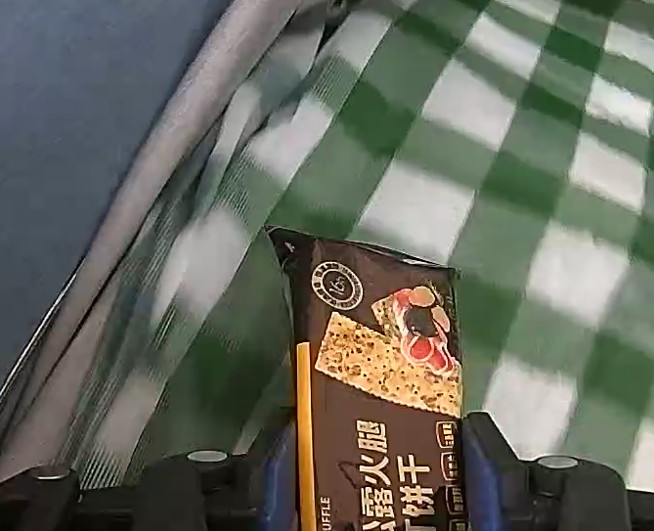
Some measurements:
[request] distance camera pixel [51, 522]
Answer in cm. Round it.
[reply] 8 centimeters
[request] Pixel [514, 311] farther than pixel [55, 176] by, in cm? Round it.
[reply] 8 centimeters
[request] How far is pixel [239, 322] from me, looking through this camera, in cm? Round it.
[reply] 22 centimeters
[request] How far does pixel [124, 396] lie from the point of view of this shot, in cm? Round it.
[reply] 19 centimeters
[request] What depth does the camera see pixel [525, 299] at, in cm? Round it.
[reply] 24 centimeters
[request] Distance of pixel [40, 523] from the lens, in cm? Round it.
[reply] 8 centimeters
